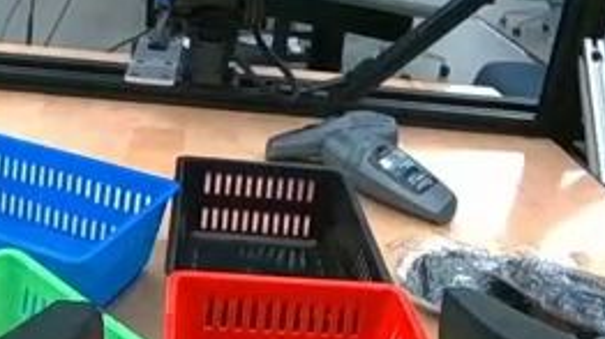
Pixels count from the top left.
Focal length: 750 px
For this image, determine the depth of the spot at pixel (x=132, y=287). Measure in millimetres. ~439 millimetres.
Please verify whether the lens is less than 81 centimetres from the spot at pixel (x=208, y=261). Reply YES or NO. YES.
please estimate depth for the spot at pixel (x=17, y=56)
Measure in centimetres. ~80.5 centimetres.
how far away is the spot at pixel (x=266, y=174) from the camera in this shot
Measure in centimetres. ~51.3 centimetres.
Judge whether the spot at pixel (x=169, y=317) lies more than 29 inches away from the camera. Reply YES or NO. NO.
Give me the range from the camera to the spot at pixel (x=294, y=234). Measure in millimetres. ~526 millimetres.
